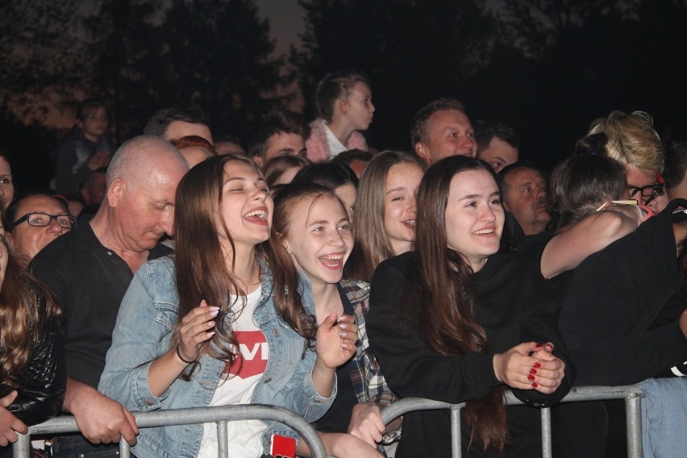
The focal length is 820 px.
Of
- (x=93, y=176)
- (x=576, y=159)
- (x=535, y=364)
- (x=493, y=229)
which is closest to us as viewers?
(x=535, y=364)

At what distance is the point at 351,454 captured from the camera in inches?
149

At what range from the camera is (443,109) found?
777cm

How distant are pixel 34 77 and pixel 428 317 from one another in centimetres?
2675

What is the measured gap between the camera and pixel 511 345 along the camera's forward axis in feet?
13.0

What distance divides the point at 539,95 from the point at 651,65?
22.2 ft

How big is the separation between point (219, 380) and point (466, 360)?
1178mm

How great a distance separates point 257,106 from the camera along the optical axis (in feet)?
150

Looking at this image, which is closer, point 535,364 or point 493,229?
point 535,364

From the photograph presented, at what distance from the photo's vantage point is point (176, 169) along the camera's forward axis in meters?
4.84

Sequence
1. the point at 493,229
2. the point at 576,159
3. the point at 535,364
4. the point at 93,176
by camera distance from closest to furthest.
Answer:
the point at 535,364 → the point at 493,229 → the point at 576,159 → the point at 93,176

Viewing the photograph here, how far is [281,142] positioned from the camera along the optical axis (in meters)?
7.61

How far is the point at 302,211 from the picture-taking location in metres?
4.73

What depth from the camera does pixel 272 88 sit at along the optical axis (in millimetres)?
46125

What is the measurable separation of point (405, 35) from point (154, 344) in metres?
43.3

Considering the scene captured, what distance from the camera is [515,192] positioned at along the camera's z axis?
7.62m

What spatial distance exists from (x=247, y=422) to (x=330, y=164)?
2361mm

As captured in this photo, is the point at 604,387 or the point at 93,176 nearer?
the point at 604,387

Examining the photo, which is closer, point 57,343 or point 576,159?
point 57,343

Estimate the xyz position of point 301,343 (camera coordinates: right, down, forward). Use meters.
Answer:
(-0.21, 0.59, 4.18)

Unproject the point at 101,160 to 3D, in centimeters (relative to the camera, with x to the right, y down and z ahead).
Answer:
(-295, -83, 995)

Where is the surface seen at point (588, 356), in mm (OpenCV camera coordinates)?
(1196, 624, 3990)

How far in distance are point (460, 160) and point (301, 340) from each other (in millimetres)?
1243
